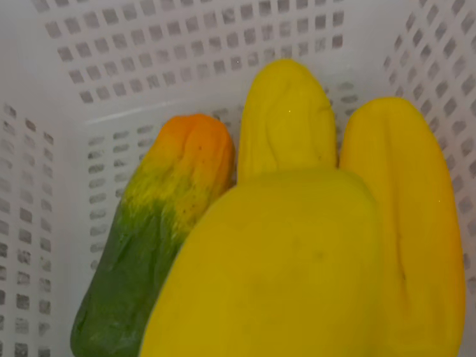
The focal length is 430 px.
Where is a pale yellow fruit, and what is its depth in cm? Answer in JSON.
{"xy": [284, 119], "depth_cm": 20.2}
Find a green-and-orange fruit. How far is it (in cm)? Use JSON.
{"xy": [152, 259], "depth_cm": 19.1}
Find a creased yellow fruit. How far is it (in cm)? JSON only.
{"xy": [404, 245], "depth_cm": 17.3}
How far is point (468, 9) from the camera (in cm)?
18.4
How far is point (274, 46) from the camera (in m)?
0.254
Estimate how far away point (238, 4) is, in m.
0.233
